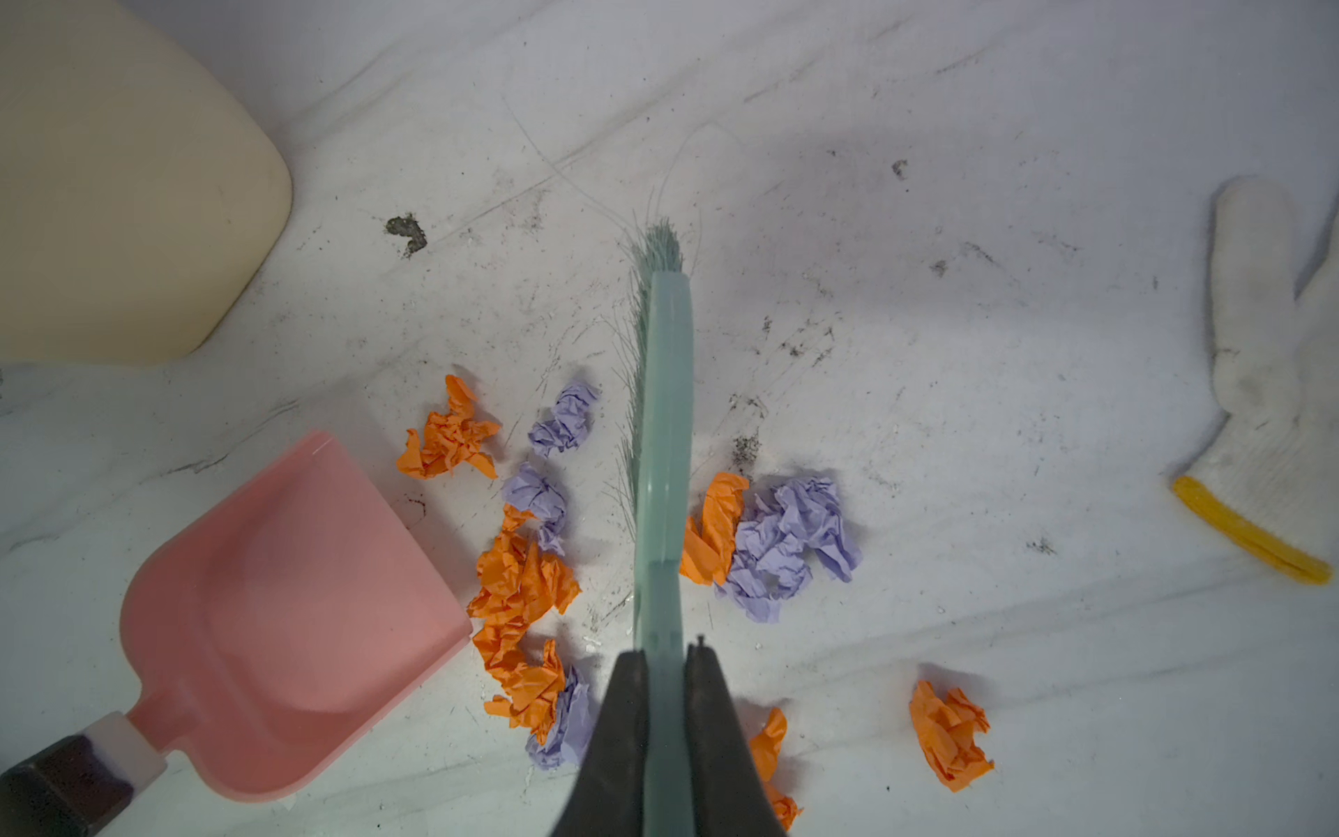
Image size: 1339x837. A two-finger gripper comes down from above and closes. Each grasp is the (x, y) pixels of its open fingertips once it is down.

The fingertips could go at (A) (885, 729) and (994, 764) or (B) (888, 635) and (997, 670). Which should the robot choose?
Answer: A

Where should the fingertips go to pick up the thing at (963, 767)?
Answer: [[898, 753], [994, 690]]

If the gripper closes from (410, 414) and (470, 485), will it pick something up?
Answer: Yes

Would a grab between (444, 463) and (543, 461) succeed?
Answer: No

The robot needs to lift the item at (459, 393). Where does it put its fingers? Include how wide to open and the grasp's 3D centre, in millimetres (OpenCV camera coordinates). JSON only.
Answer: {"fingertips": [[398, 442], [507, 429]], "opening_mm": 75, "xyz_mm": [-130, 18, 293]}

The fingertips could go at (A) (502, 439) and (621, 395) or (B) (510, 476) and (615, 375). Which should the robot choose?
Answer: A

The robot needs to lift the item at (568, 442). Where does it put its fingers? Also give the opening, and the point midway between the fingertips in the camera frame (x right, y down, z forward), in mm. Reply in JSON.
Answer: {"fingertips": [[545, 395], [582, 462]], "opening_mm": 44, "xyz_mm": [-58, 13, 282]}

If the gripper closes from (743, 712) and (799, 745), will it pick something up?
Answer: Yes

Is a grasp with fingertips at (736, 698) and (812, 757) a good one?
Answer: Yes

